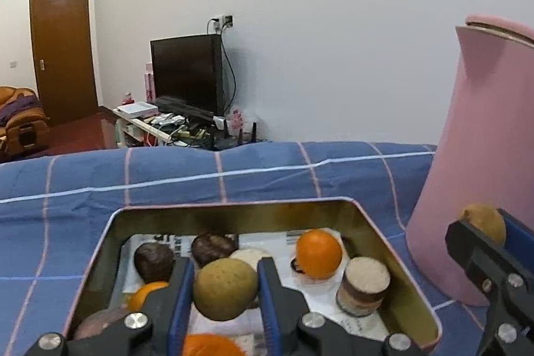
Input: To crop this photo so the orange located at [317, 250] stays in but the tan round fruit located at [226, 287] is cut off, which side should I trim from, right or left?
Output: left
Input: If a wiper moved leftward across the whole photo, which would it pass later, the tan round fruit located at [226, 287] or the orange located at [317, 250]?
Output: the tan round fruit
